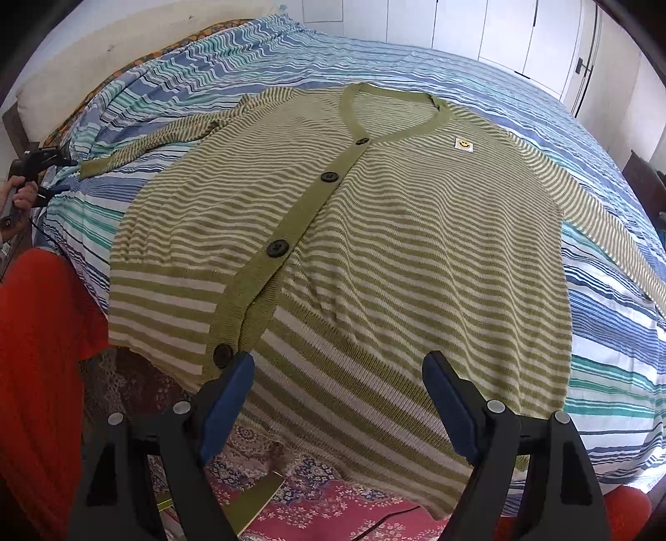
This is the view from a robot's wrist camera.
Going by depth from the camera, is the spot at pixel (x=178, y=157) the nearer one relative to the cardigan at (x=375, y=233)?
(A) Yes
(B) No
(B)

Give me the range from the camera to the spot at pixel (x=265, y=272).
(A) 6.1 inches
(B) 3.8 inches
(A)

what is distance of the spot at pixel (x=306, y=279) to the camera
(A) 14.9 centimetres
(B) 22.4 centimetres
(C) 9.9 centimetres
(A)

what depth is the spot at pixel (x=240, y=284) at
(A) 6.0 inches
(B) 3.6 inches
(A)

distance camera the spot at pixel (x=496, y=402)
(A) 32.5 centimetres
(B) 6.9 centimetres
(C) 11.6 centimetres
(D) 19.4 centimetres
(B)

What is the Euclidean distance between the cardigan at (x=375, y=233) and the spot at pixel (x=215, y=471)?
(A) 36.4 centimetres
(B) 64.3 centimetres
(B)

